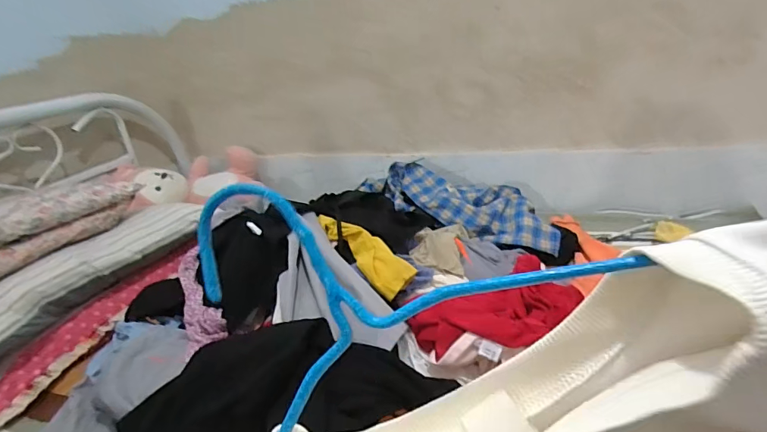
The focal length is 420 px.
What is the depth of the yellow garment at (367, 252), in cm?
79.0
